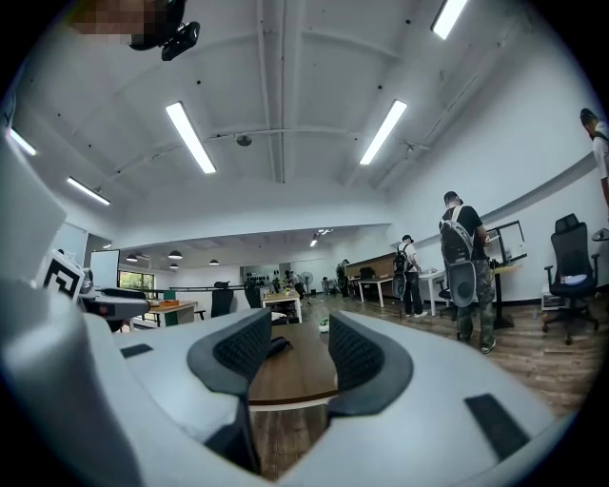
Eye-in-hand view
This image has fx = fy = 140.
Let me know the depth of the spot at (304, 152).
About 264.6 cm.
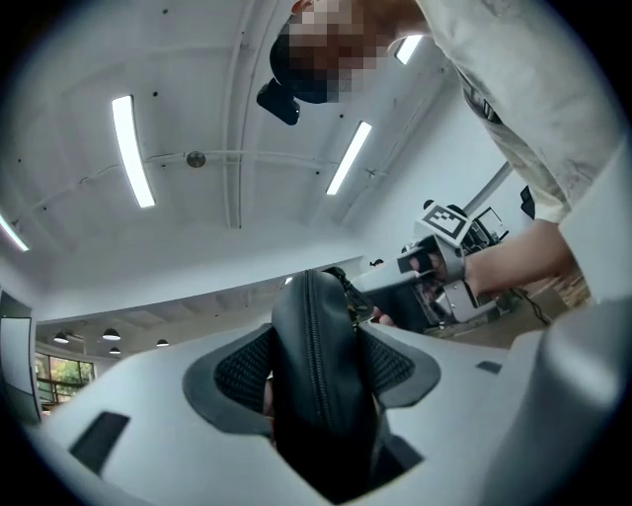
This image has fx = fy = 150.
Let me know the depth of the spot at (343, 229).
About 364.4 cm.
